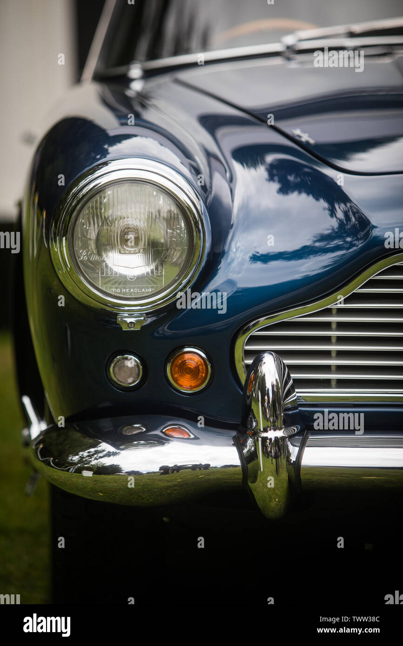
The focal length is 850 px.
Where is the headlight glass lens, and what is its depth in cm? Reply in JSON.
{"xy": [132, 241], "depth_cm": 114.5}
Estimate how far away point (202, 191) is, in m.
1.177
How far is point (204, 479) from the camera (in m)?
1.115
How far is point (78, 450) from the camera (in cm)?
114.3
